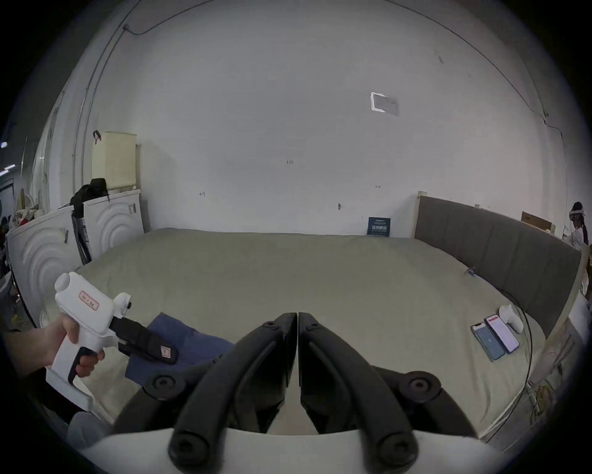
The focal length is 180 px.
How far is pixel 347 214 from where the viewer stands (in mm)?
1150

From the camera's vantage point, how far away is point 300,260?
726 mm

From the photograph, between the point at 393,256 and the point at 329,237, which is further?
the point at 329,237

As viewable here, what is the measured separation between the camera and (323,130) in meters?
0.990

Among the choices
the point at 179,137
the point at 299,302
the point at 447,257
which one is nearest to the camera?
the point at 299,302

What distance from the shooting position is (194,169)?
1.077 m

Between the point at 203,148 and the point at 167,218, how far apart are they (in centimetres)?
64.6

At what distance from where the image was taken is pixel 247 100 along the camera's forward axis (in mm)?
927

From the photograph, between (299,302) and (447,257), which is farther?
(447,257)

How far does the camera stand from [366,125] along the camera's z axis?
963 millimetres

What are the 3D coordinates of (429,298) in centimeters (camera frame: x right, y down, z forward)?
(42.5, 19.6, 43.3)

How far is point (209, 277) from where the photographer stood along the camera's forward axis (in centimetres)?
55.9

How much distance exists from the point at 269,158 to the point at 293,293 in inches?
35.10

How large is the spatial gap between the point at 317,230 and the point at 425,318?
0.894m

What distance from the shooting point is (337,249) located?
858 mm

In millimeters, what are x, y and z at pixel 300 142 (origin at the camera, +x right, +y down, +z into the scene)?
(26, -608, 1021)

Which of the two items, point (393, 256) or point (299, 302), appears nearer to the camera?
point (299, 302)

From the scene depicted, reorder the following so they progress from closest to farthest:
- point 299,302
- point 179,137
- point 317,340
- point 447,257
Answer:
1. point 317,340
2. point 299,302
3. point 447,257
4. point 179,137

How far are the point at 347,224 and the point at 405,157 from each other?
66.4 cm

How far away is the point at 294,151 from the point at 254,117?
376 millimetres

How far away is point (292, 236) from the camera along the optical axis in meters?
1.067

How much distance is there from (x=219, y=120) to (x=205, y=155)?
0.273 m

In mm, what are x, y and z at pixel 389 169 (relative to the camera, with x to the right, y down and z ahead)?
(644, -472, 1045)
